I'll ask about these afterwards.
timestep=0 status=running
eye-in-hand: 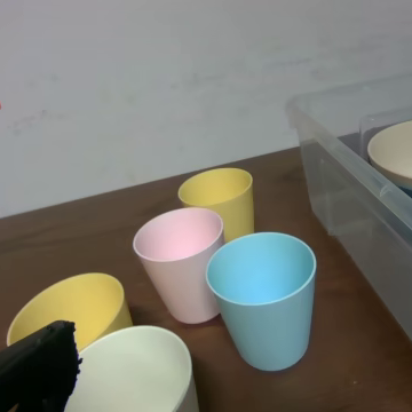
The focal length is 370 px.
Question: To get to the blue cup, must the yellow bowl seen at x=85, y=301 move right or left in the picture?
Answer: right

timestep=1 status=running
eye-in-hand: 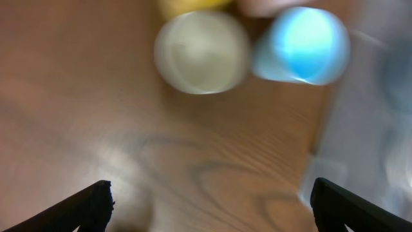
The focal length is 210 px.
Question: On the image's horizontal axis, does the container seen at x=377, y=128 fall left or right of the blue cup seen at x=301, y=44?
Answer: right

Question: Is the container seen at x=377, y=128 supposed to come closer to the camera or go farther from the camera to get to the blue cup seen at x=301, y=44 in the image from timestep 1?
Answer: closer

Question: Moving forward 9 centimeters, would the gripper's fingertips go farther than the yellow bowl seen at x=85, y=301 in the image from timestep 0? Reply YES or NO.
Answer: NO

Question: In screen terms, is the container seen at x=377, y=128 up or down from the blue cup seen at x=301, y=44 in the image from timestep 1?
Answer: down

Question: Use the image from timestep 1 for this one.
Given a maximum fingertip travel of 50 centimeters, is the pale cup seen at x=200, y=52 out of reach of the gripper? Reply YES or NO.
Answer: NO

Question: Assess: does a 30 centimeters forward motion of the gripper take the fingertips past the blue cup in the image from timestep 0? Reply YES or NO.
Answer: YES

